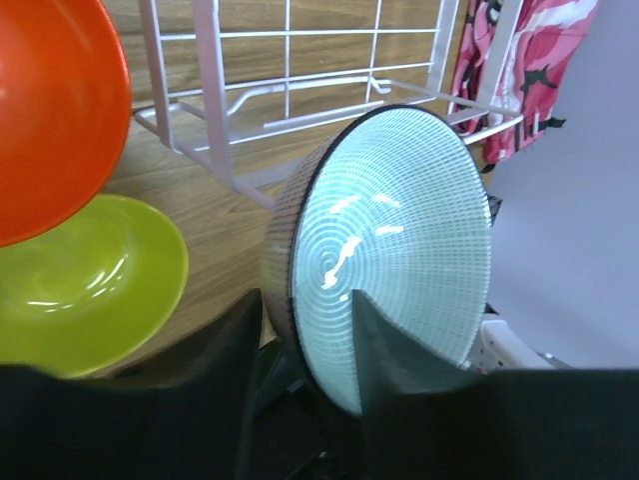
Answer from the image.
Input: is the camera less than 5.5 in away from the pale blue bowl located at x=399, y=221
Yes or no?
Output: No
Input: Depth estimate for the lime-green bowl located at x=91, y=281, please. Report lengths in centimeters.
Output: 25.3 cm
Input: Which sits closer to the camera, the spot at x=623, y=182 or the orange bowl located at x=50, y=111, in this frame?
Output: The orange bowl located at x=50, y=111
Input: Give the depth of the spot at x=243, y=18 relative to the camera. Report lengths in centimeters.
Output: 25.4 cm
